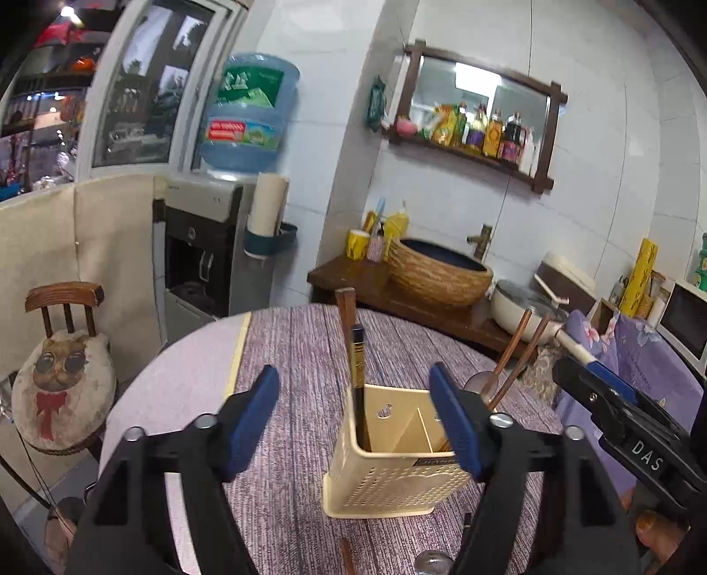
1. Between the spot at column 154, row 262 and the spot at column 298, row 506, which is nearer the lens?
The spot at column 298, row 506
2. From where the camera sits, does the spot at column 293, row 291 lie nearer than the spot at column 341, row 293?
No
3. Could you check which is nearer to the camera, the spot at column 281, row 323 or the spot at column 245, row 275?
The spot at column 281, row 323
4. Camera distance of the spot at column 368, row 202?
Approx. 118.5 cm
